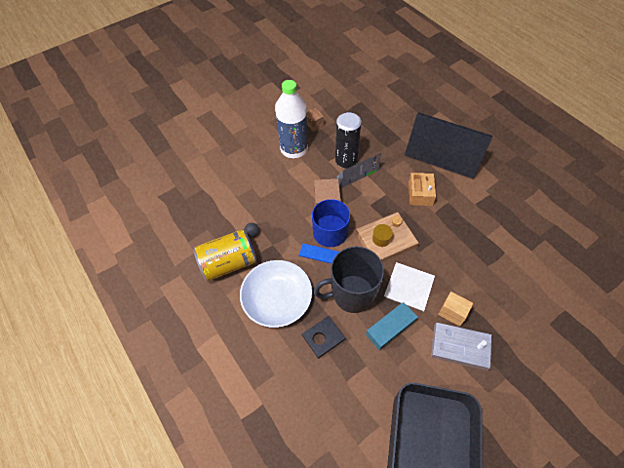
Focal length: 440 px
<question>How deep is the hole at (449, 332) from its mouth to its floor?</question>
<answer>approx. 0.3 inches</answer>
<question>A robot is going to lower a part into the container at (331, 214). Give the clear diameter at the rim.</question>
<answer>approx. 2.9 inches</answer>
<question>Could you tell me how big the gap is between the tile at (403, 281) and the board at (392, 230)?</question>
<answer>approx. 0.5 inches</answer>
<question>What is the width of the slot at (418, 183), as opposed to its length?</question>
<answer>approx. 0.7 inches</answer>
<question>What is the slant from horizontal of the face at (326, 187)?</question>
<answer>approx. 0°</answer>
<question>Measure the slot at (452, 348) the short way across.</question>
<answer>approx. 0.6 inches</answer>
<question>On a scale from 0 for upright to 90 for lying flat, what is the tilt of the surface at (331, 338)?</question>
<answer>approx. 89°</answer>
